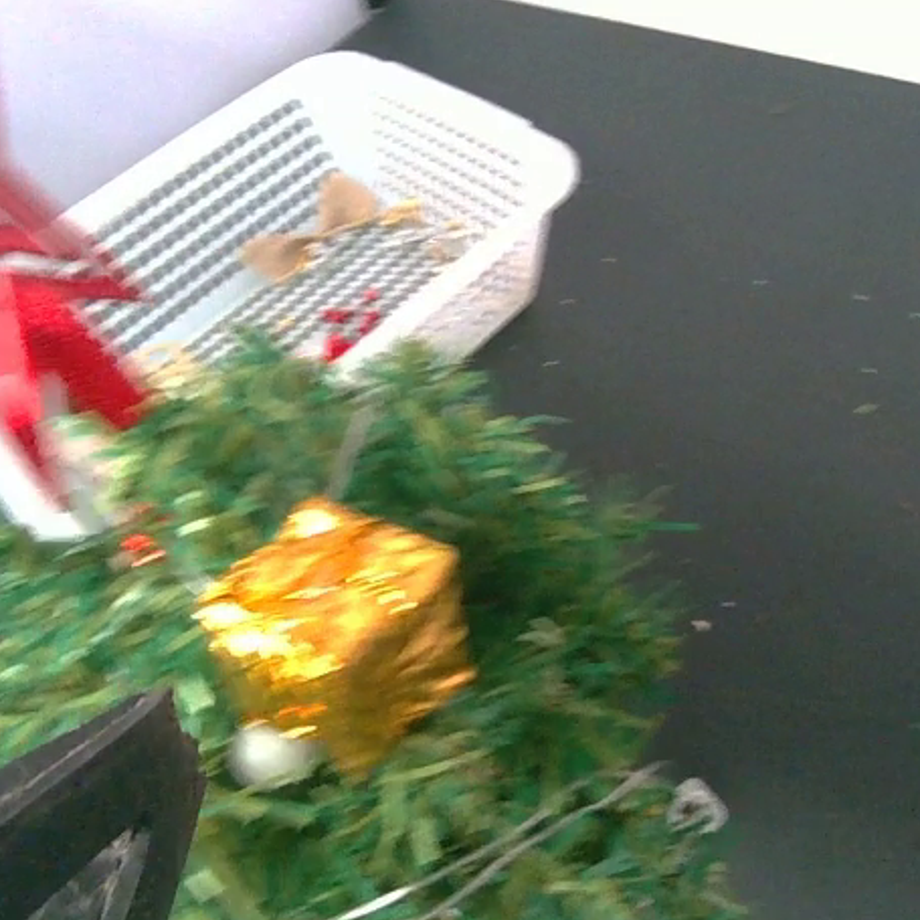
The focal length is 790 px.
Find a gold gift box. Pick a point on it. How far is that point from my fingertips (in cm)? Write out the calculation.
Where the fingertips would meet: at (568, 731), depth ≈ 9.6 cm
Gold gift box: at (336, 625), depth ≈ 12.3 cm
Ahead = object depth - fingertip depth = 12.3 - 9.6 = 2.7 cm
Right of the fingertips ≈ -3.5 cm
Down from the fingertips ≈ -0.7 cm
Distance = sqrt(ahead^2 + right^2 + down^2) = sqrt(2.7^2 + (-3.5)^2 + (-0.7)^2) = 4.5 cm
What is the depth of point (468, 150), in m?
0.520
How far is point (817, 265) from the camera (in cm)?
52.5
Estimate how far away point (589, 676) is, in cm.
17.5
